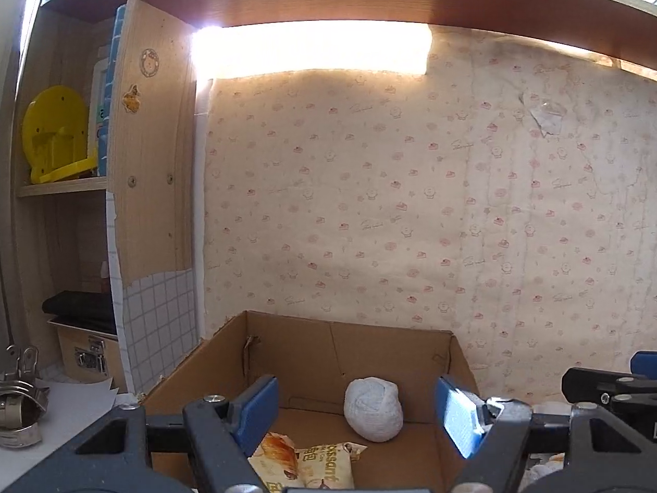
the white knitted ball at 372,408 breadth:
5.6 centimeters
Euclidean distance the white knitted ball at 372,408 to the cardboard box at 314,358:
8.2 centimeters
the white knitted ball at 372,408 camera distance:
35.9 centimeters
